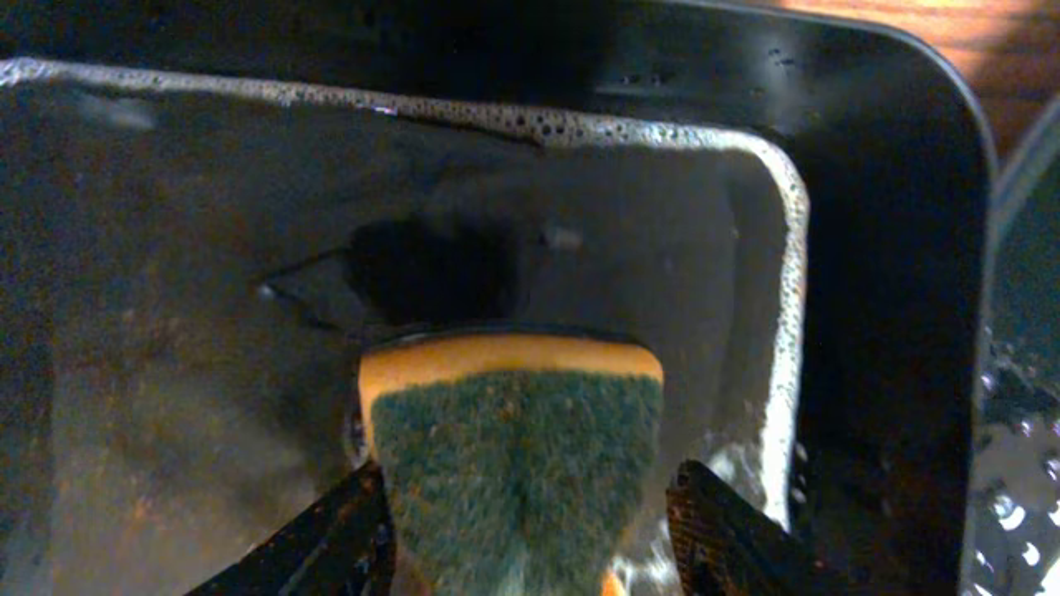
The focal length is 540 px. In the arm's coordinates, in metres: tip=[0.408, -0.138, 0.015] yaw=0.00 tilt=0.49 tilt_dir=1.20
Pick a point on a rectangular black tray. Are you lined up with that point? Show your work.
Rectangular black tray: at (895, 199)
Where the gripper would land: (528, 489)
Error right in the picture ≈ 0.069 m
Error up in the picture ≈ 0.053 m
Picture right, in the arm's axes = (cos(yaw), sin(yaw)) = (cos(0.00), sin(0.00)) = (1.000, 0.000)
Picture up, in the arm's axes = (-sin(yaw), cos(yaw)) = (0.000, 1.000)
Move = error right · picture right + error up · picture up = 0.069 · (1.000, 0.000) + 0.053 · (0.000, 1.000) = (0.069, 0.053) m
Target = tip + move = (0.408, -0.138) + (0.069, 0.053) = (0.477, -0.085) m
Distance to move = √(0.069² + 0.053²) = 0.087 m
Lined up (within 0.02 m)? 0.087 ≥ 0.02, so no
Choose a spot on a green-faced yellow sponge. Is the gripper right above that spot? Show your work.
Green-faced yellow sponge: at (515, 447)
Where the gripper would land: (528, 489)
Error right in the picture ≈ -0.004 m
Error up in the picture ≈ 0.011 m
Picture right, in the arm's axes = (cos(yaw), sin(yaw)) = (cos(0.00), sin(0.00)) = (1.000, 0.000)
Picture up, in the arm's axes = (-sin(yaw), cos(yaw)) = (0.000, 1.000)
Move = error right · picture right + error up · picture up = -0.004 · (1.000, 0.000) + 0.011 · (0.000, 1.000) = (-0.004, 0.011) m
Target = tip + move = (0.408, -0.138) + (-0.004, 0.011) = (0.404, -0.127) m
Distance to move = √((-0.004)² + 0.011²) = 0.012 m
Lined up (within 0.02 m)? 0.012 < 0.02, so yes
